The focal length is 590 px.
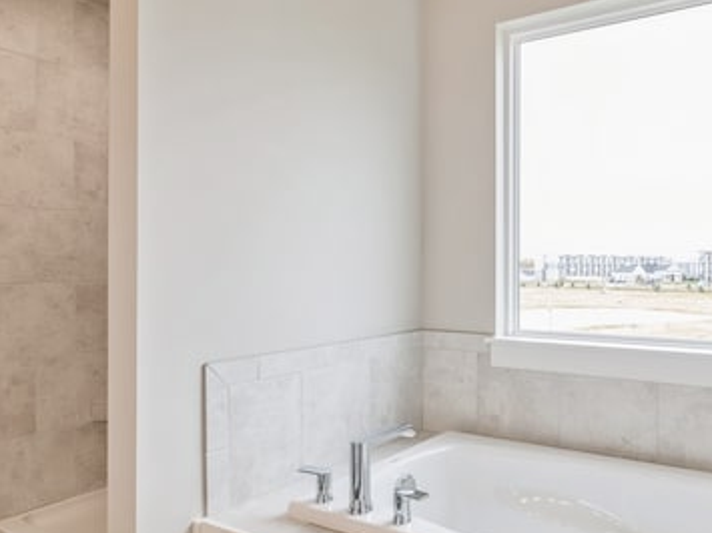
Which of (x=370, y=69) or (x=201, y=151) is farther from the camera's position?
(x=370, y=69)

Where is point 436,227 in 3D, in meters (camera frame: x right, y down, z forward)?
(0.36, -0.17, 2.59)

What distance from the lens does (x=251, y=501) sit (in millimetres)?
1847

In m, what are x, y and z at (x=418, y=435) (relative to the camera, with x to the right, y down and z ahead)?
(0.27, 0.71, 2.45)

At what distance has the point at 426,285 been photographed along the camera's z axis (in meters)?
2.61

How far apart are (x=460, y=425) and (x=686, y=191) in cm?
130

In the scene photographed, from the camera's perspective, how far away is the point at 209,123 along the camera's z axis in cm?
182

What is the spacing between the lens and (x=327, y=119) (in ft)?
7.21

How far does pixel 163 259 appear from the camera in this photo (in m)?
1.70

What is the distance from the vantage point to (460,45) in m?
2.54

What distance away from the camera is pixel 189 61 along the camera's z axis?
178 cm

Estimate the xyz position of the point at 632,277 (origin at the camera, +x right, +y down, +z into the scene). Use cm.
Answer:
(105, 4, 211)

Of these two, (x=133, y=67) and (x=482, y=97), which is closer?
(x=133, y=67)

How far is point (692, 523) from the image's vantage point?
66.1 inches

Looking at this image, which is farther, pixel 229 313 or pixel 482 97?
pixel 482 97

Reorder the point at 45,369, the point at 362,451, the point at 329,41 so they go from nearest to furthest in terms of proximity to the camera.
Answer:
the point at 362,451 → the point at 329,41 → the point at 45,369

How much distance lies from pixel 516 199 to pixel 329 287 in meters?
0.89

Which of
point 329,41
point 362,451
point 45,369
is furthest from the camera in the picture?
point 45,369

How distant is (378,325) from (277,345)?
1.74 feet

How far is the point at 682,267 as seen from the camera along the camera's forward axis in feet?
6.53

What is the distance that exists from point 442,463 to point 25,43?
8.85 feet

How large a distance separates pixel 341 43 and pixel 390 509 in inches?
64.5

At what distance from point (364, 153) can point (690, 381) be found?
146 centimetres
